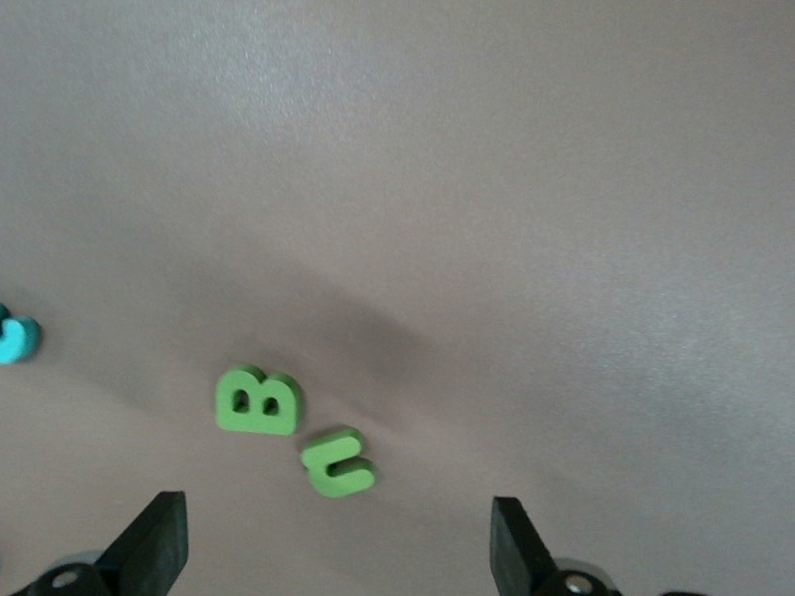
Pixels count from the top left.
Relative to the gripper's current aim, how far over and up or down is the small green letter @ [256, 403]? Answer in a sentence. To line the gripper up with the small green letter @ [256, 403], it should move 1.3 inches to the left and 1.2 inches up.
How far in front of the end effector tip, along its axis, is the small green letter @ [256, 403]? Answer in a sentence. Depth-wise, along the approach, the small green letter @ [256, 403] lies in front of the fingers by 1.4 inches.
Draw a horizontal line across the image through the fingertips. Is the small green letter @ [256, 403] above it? Yes.
